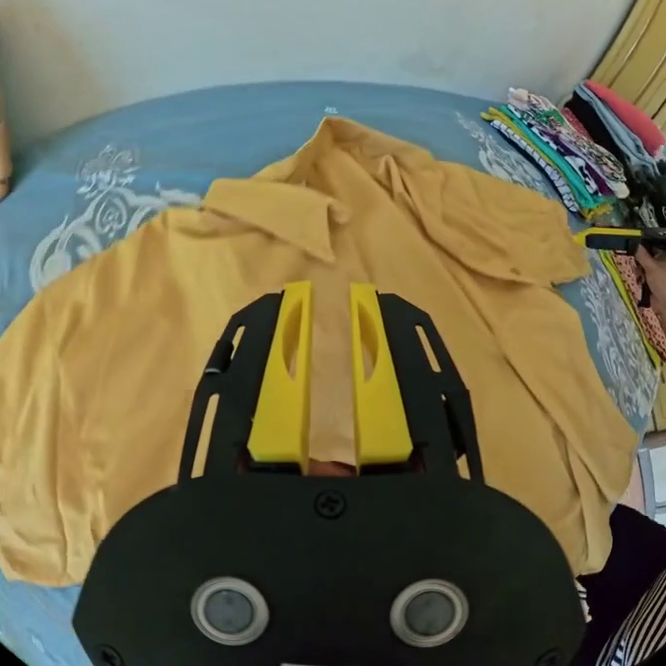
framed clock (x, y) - Not in this picture
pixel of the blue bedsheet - 179,129
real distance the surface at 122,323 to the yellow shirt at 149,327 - 3.0 cm
